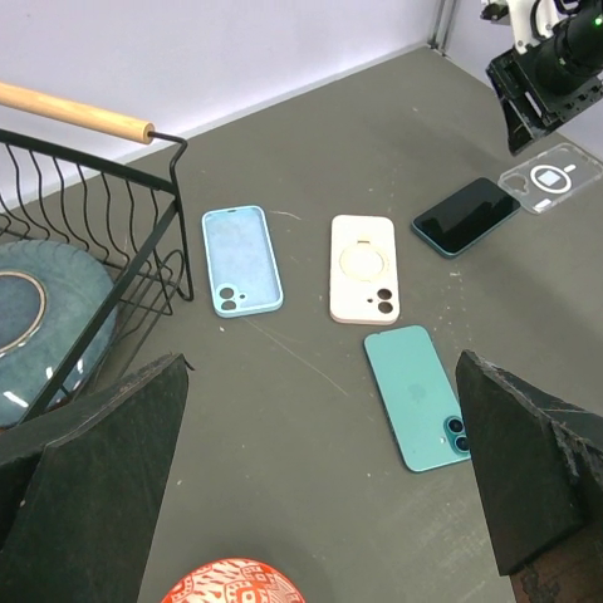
Checking alignment with the red bowl at (233, 581): does the arm go left or right?

With respect to the fingers, the red bowl at (233, 581) is located on the left.

